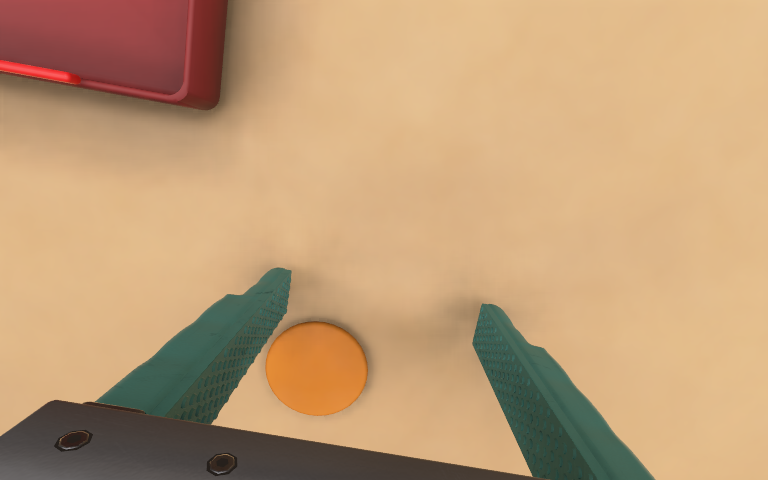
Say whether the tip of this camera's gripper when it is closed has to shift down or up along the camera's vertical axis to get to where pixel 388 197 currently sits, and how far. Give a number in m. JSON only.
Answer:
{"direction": "up", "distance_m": 0.059}

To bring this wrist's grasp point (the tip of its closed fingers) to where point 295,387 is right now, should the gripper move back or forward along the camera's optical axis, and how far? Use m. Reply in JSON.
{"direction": "forward", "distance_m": 0.021}

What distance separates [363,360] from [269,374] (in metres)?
0.055

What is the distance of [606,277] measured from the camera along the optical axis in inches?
8.49

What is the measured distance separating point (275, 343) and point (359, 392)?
57mm

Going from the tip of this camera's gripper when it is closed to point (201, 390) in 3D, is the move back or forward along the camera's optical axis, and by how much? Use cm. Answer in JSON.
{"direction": "back", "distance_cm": 10.0}

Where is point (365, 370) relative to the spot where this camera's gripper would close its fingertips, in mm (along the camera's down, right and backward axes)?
(40, -10, -19)

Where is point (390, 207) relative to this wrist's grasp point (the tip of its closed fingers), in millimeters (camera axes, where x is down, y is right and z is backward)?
(-53, 4, -4)

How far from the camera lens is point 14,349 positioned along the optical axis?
22.9cm

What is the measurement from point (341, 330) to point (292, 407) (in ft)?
0.187

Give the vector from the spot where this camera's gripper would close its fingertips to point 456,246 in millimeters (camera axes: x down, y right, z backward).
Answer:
(-32, 40, -8)

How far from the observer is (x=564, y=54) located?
0.630 ft

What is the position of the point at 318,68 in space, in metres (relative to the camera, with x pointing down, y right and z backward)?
(-0.086, -0.033, -0.195)

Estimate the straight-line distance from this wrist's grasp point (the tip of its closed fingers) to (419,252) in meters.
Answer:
0.036

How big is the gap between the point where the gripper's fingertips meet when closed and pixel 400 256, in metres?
0.030

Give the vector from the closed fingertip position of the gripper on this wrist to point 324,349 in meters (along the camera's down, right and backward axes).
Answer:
(0.027, -0.034, -0.016)

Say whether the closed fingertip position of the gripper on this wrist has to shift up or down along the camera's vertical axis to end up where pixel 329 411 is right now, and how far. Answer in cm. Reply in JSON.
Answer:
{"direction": "down", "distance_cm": 6.6}

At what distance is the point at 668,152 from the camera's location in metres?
0.201

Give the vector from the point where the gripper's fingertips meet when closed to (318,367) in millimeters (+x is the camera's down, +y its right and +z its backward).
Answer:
(38, -38, -18)

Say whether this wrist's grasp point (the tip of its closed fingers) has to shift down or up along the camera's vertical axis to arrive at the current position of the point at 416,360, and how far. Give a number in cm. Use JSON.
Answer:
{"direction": "down", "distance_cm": 3.5}
